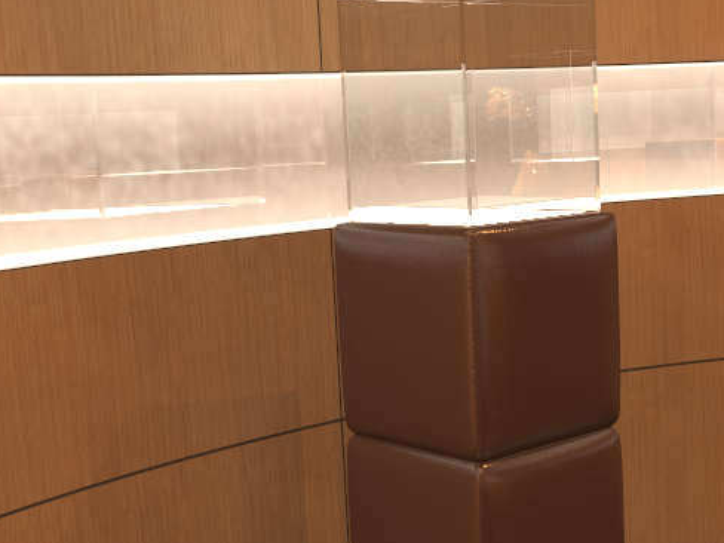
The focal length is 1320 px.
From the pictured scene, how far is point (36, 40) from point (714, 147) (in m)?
2.12

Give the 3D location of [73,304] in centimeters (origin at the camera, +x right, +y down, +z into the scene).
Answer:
(-64, 7, 294)

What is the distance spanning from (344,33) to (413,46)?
0.75 ft

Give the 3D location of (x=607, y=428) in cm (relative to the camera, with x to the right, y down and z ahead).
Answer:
(56, 35, 295)

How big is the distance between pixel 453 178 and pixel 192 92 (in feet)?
2.62

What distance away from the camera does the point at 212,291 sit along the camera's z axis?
3239 mm

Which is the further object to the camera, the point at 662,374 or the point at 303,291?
the point at 662,374

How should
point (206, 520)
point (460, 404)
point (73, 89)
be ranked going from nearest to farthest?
1. point (460, 404)
2. point (73, 89)
3. point (206, 520)

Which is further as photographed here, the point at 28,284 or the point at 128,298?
the point at 128,298

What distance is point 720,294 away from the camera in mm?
4064

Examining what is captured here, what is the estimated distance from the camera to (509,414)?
271 centimetres

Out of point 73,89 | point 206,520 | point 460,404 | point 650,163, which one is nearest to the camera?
point 460,404

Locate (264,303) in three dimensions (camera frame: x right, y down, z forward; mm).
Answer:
(-246, 82, 3349)

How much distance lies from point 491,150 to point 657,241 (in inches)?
56.9

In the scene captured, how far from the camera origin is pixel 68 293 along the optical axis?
9.62 feet

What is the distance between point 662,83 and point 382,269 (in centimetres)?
151

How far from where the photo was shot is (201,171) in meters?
3.20

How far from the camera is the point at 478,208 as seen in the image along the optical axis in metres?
2.68

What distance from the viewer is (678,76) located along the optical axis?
396 centimetres

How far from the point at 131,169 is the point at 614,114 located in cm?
155

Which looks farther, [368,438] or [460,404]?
[368,438]

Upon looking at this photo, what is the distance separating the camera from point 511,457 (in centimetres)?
276

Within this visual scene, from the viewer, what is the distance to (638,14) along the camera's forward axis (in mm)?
3894
